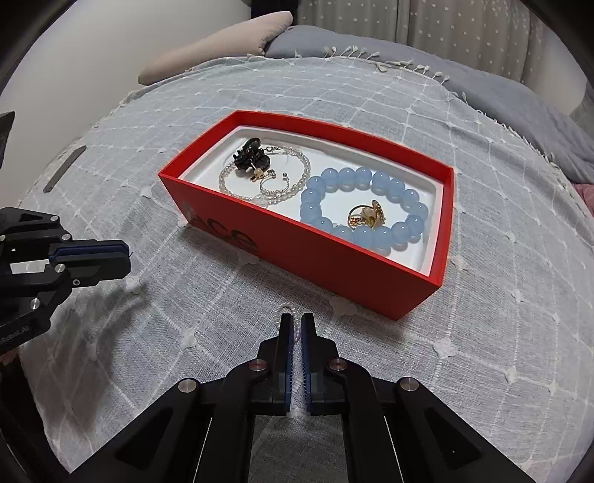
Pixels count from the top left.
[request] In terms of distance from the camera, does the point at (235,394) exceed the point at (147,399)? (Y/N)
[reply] N.
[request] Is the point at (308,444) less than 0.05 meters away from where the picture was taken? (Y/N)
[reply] N.
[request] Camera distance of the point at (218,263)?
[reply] Roughly 0.154 meters from the viewpoint.
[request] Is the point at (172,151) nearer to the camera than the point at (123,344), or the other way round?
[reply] The point at (123,344) sits closer.
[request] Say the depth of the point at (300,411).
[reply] Roughly 0.104 meters from the viewpoint.
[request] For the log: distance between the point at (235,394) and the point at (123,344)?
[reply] Close to 0.121 meters.
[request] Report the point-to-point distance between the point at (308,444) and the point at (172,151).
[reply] Estimated: 0.324 meters.
